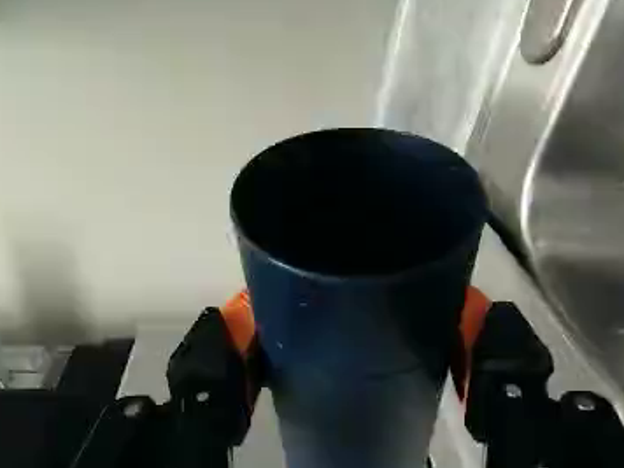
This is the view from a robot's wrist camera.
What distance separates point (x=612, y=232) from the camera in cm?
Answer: 30.0
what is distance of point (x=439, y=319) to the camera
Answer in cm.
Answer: 10.5
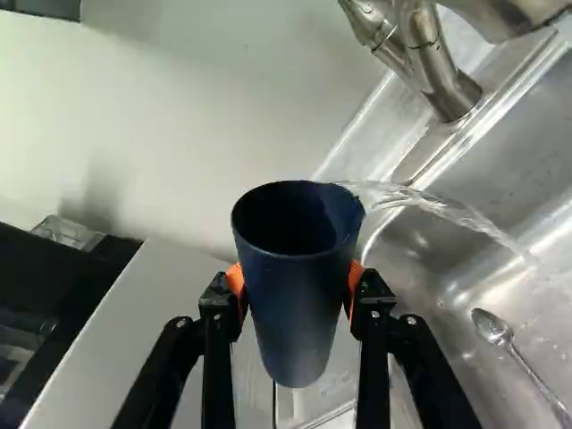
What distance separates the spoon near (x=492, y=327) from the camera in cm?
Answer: 32.1
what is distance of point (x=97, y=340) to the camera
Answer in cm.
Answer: 27.9
